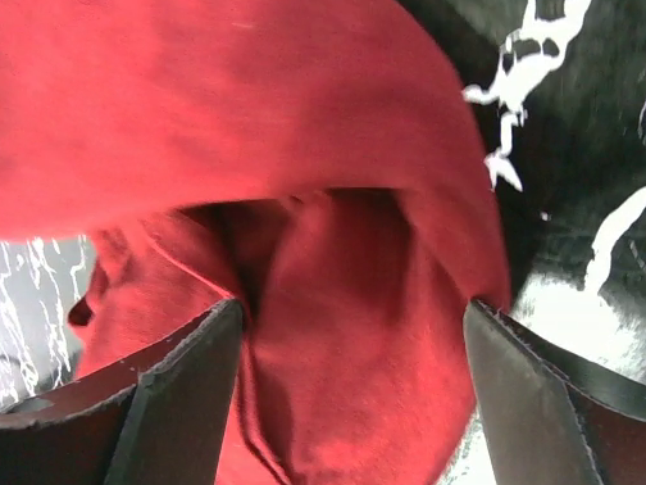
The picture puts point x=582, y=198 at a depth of 14.0 cm.
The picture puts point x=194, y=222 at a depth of 17.3 cm.
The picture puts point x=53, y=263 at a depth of 34.4 cm.
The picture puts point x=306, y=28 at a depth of 14.0 cm.
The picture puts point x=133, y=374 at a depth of 9.3 cm.
